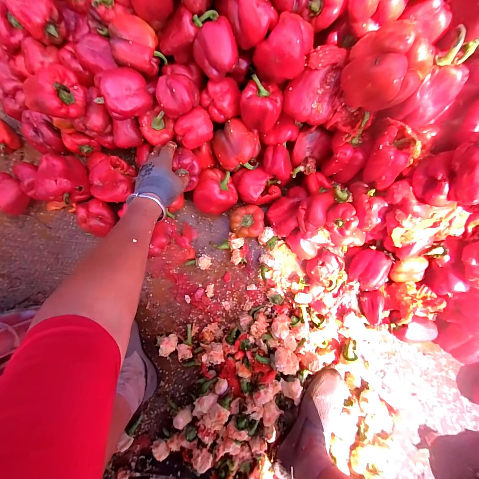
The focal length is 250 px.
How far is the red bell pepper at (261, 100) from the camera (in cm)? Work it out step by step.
Endpoints: (272, 83), (249, 128)
True size ≈ 9.7 cm
Size in the image = √((272 − 249)² + (128 − 83)²) = 51 px
Depth = focal length × true size ÷ size in the image = 250 × 9.7 ÷ 51 = 47.5 cm
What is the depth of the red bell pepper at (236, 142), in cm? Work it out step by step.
Endpoints: (216, 158), (257, 132)
True size ≈ 10.1 cm
Size in the image = √((257 − 216)² + (158 − 132)²) = 49 px
Depth = focal length × true size ÷ size in the image = 250 × 10.1 ÷ 49 = 51.5 cm
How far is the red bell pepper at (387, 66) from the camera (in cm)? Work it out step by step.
Endpoints: (342, 69), (431, 69)
True size ≈ 13.4 cm
Size in the image = 431 − 342 = 89 px
Depth = focal length × true size ÷ size in the image = 250 × 13.4 ÷ 89 = 37.6 cm
